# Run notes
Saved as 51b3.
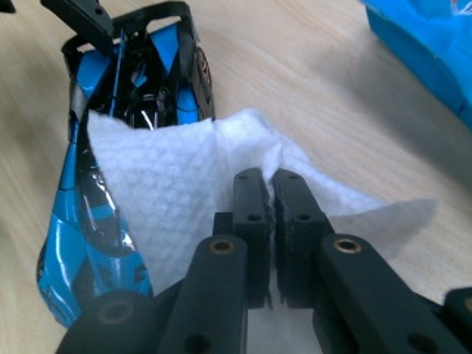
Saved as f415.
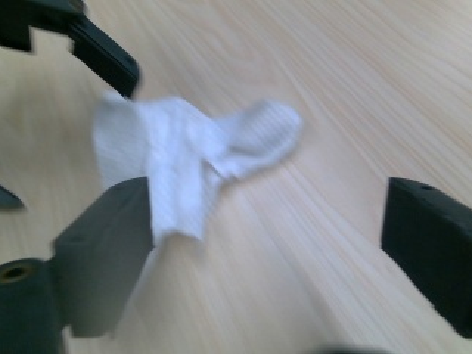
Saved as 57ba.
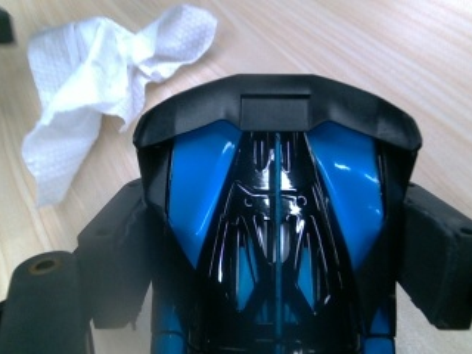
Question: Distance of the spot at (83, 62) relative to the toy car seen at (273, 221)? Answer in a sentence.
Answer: From the toy car seen at (273, 221) to the spot at (83, 62) it is 16.9 cm.

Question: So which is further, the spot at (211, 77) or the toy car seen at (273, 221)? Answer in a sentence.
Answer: Of the pair the spot at (211, 77) and the toy car seen at (273, 221), the one farther out is the spot at (211, 77).

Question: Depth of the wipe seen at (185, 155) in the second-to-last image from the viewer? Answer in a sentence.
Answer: The depth of the wipe seen at (185, 155) in the second-to-last image is 18.8 cm.

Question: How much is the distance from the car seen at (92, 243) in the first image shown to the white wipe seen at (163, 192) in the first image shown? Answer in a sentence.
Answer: The 3D distance between the car seen at (92, 243) in the first image shown and the white wipe seen at (163, 192) in the first image shown comes to 3.9 cm.

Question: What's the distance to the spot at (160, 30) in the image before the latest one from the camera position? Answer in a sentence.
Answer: The z-distance from the camera to the spot at (160, 30) in the image before the latest one is 28.3 cm.

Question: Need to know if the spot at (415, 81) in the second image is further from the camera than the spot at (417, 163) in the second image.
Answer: Yep

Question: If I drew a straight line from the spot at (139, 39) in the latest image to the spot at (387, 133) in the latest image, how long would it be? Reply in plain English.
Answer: Straight-line distance, the spot at (139, 39) in the latest image to the spot at (387, 133) in the latest image: 19.2 cm.

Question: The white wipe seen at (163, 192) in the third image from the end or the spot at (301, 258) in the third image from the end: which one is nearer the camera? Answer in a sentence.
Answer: Of the white wipe seen at (163, 192) in the third image from the end and the spot at (301, 258) in the third image from the end, the shallower in depth is the spot at (301, 258) in the third image from the end.

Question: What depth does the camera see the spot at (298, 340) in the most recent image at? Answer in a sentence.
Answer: The spot at (298, 340) in the most recent image lies at roughly 7.6 cm from the camera.

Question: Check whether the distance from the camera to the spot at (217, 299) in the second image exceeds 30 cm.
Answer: Nope

